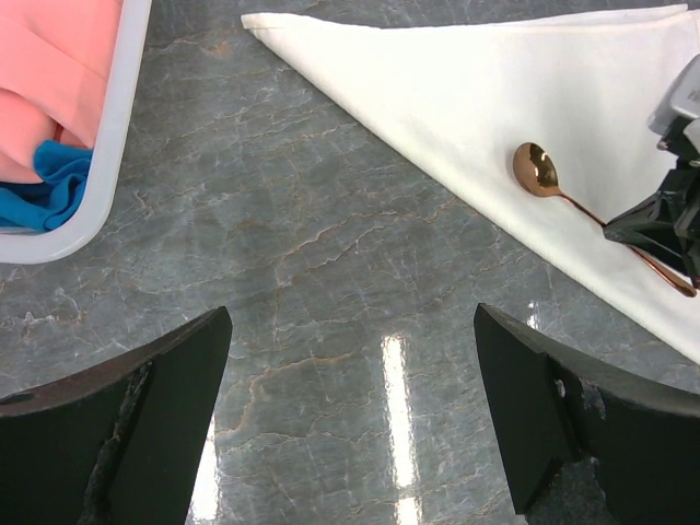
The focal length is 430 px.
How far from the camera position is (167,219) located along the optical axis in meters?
0.324

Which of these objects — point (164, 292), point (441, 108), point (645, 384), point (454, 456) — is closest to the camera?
point (645, 384)

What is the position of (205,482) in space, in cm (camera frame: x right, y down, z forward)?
(-10.9, 15.8, 30.8)

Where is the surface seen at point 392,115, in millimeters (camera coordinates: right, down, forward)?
(31, -127, 368)

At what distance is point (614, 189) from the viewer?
41.3 cm

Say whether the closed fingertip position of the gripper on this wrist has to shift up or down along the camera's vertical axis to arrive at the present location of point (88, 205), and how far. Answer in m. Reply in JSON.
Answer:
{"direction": "up", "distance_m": 0.049}

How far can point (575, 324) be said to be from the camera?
387mm

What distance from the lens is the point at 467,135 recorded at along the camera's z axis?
385 mm

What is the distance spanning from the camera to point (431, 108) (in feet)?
1.243

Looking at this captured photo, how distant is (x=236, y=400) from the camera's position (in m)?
0.319

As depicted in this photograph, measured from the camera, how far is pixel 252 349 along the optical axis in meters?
0.325

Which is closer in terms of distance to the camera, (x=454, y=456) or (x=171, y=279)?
(x=171, y=279)

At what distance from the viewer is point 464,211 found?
0.377 m

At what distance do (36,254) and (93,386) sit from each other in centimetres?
17.6

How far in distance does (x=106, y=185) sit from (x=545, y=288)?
0.348 metres

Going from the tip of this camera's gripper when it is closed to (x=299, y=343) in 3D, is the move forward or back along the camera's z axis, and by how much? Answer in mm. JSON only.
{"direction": "forward", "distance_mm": 184}

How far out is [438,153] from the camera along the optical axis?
0.375 m

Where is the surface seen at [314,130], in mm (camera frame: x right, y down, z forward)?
(-35, -111, 357)

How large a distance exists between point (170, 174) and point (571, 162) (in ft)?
1.176

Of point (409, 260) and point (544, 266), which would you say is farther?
point (544, 266)

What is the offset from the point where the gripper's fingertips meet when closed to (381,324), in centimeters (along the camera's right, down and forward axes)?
(2.2, 3.1, 20.0)

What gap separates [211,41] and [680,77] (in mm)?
327

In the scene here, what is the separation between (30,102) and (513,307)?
0.376m

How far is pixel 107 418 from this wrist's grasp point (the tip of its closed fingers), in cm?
8.5

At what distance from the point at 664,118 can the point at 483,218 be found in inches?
6.47

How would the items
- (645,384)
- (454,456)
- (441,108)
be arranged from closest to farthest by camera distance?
(645,384) → (454,456) → (441,108)

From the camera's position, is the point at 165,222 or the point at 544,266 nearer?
the point at 165,222
